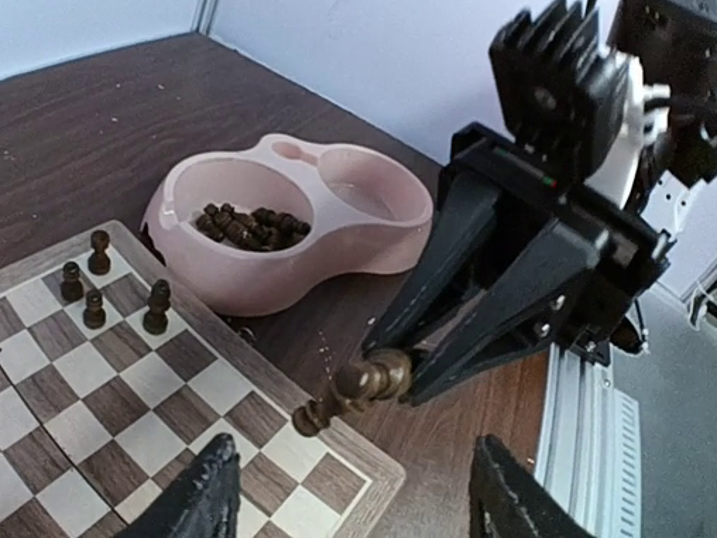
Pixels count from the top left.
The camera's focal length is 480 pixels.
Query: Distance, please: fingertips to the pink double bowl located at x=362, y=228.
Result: About 32.8 cm.
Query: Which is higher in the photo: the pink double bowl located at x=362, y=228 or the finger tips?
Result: The pink double bowl located at x=362, y=228 is higher in the photo.
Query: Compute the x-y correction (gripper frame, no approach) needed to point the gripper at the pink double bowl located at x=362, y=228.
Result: It's 0.5 cm right and 9.8 cm down in the gripper's frame.
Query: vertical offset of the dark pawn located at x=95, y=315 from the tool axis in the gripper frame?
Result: In the tool frame, the vertical correction needed to align with the dark pawn located at x=95, y=315 is 8.1 cm down.
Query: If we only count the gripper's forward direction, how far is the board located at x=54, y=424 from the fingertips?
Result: 7.8 cm along the approach axis.
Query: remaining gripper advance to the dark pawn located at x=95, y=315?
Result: Something like 15.0 cm.
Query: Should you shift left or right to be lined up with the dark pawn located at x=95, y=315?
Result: Confirmed: left.
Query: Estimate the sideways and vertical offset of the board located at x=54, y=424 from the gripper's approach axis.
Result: Aligning the claw with the board located at x=54, y=424 in the gripper's frame takes 16.6 cm left and 10.6 cm down.
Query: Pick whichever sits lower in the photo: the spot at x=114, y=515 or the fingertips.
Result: In the photo, the spot at x=114, y=515 appears lower than the fingertips.
